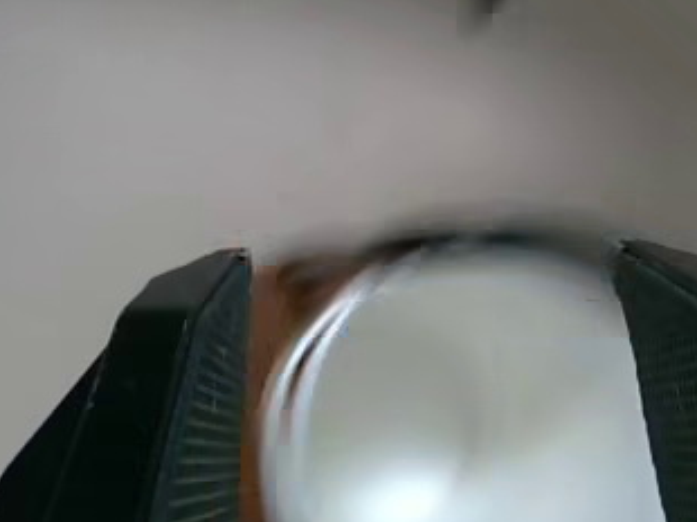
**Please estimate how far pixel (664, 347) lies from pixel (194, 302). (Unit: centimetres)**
About 4.7 centimetres.

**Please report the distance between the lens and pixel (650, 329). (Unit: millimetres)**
I'd say 95 millimetres.

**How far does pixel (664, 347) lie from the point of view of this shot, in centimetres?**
I'd estimate 9.1 centimetres.

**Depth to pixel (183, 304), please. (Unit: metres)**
It's 0.080 metres away.

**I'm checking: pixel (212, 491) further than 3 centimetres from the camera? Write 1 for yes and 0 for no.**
1

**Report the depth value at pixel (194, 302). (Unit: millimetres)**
That's 81 millimetres.

